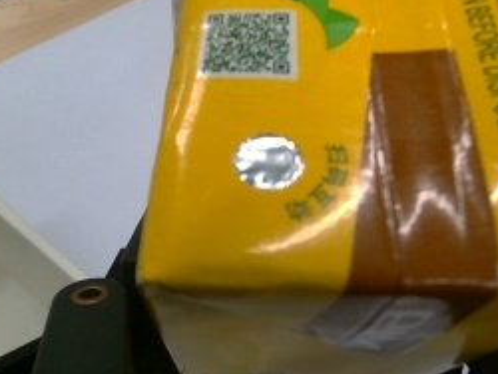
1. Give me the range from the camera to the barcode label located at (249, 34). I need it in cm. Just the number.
5.8
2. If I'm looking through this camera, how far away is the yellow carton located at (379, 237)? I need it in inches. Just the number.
1.9
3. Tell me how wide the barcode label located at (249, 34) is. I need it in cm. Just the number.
1.2
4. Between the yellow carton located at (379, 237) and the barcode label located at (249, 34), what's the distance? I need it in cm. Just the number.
3.2
